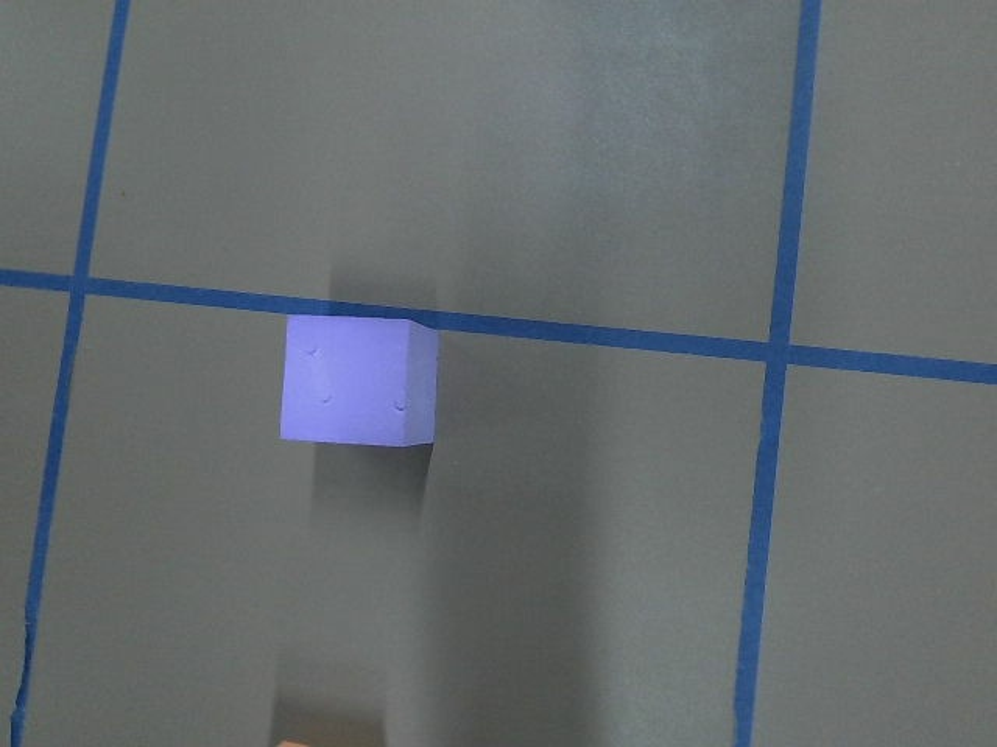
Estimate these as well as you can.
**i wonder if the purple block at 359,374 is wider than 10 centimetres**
No.

